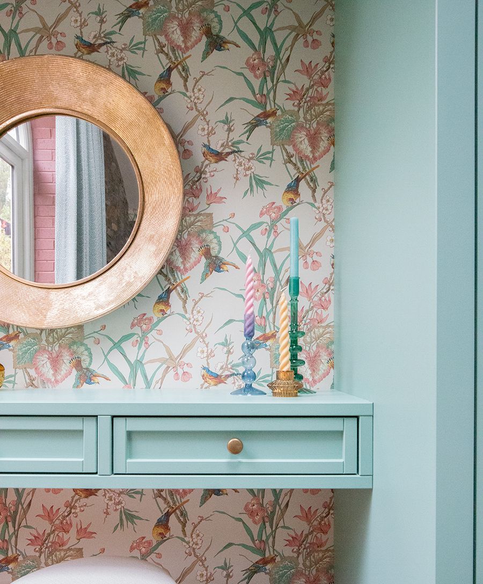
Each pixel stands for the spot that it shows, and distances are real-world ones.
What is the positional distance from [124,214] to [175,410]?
666mm

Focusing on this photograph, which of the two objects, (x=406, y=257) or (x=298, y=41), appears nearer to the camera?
(x=406, y=257)

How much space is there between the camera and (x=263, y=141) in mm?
1703

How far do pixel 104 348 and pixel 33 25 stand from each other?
3.46 feet

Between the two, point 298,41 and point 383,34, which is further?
point 298,41

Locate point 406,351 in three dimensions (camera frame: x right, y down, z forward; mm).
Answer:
(322, 116, 1035)

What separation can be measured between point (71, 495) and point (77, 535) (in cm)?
13

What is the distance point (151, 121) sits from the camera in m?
1.63

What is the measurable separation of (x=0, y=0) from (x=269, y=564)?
6.55ft

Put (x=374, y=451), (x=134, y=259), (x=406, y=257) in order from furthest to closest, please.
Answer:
(x=134, y=259) → (x=374, y=451) → (x=406, y=257)

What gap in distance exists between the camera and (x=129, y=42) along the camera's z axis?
1.69 meters

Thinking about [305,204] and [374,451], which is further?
[305,204]

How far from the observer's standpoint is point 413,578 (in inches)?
39.1

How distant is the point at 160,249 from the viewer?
5.34 feet

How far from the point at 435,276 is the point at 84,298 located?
1.09 metres

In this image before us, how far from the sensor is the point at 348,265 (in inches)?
60.2

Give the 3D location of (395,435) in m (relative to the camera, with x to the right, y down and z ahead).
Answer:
(0.32, 0.30, 1.11)

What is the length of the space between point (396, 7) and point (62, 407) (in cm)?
117

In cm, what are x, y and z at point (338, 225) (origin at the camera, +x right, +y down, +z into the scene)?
(30, -21, 166)

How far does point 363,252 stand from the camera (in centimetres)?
138

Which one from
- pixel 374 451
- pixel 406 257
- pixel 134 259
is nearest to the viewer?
pixel 406 257

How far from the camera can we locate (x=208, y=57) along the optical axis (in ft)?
5.57

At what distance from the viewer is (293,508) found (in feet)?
5.59
